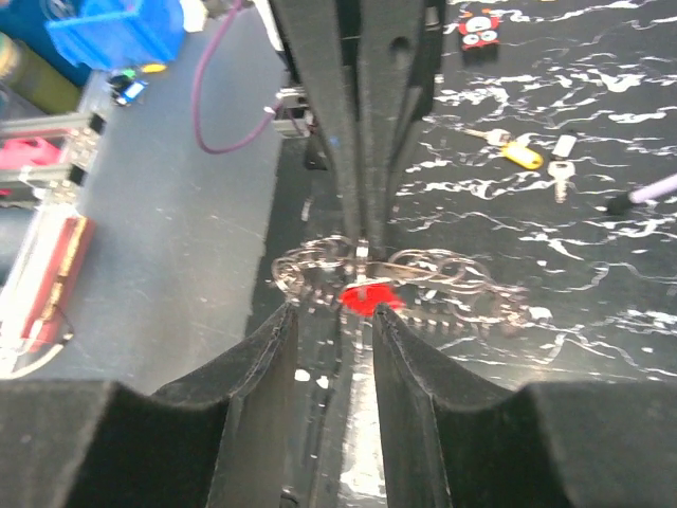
Which direction in the image should the yellow-tagged key located at <523, 156> move to be in line with the gripper? Say right or left.
Answer: left
Name the horizontal side of the silver key located at <561, 169>, as seen in the picture, where the gripper is.
Answer: left
